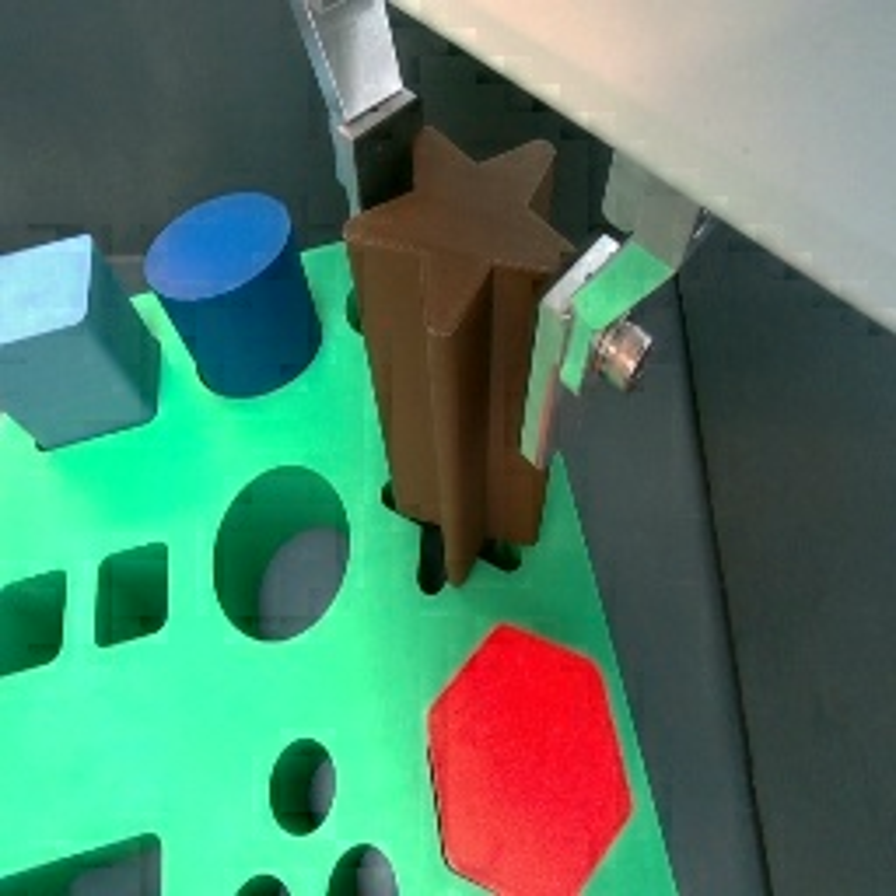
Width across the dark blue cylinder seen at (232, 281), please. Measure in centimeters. around 4.8 centimeters
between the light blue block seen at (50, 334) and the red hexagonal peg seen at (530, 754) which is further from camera the light blue block
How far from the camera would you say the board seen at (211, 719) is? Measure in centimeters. around 18.7 centimeters
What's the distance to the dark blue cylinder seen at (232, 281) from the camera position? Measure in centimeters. around 18.9 centimeters
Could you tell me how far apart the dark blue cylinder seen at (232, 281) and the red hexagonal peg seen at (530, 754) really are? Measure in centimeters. around 14.8 centimeters
